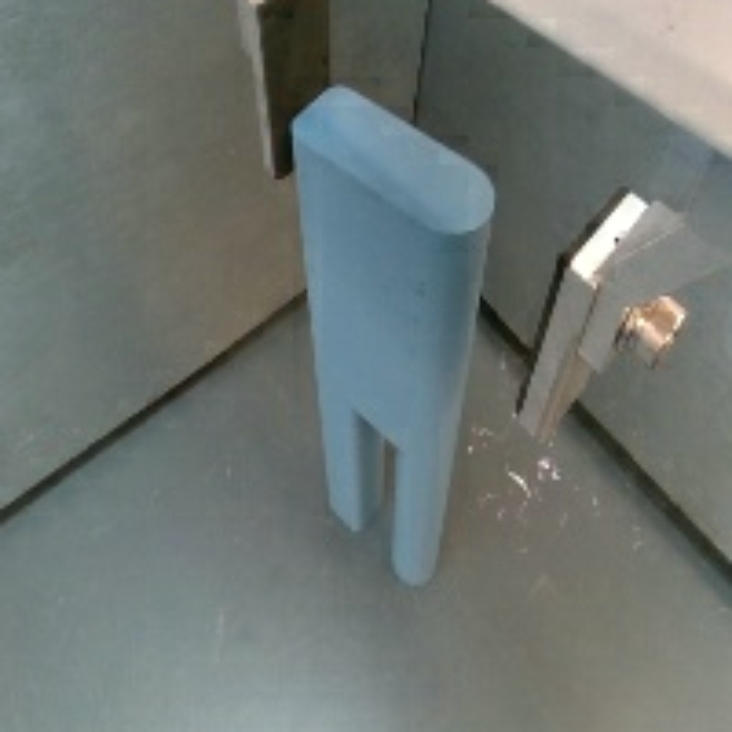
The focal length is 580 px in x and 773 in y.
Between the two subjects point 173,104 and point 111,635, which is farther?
point 173,104

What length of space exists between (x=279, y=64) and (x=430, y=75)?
22.8cm

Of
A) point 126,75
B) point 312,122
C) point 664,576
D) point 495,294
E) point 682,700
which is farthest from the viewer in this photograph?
point 495,294

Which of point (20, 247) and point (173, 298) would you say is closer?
point (20, 247)

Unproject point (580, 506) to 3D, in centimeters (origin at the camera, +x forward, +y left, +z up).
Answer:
(25.9, -9.8, -4.8)

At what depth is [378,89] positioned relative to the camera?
0.334 m

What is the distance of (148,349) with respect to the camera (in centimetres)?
28.0

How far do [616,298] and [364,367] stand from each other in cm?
8.6

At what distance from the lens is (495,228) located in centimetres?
30.6

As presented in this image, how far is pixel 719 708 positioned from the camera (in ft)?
0.718

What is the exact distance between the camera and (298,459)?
0.273 metres

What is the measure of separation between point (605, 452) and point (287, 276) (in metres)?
0.175

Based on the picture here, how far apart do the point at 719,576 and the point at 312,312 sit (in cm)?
19.8

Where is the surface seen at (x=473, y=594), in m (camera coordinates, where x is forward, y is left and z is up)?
(0.241, -0.046, -0.073)

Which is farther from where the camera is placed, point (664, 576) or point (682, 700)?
point (664, 576)

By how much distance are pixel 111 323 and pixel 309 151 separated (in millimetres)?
170

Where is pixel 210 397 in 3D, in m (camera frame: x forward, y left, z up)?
(0.290, 0.079, -0.012)

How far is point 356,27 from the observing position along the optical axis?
1.043ft

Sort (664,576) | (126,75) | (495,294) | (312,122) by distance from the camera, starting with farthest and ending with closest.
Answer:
(495,294)
(126,75)
(664,576)
(312,122)

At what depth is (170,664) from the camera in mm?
230

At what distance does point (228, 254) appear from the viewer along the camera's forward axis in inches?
11.61

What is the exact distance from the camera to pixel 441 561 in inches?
9.80
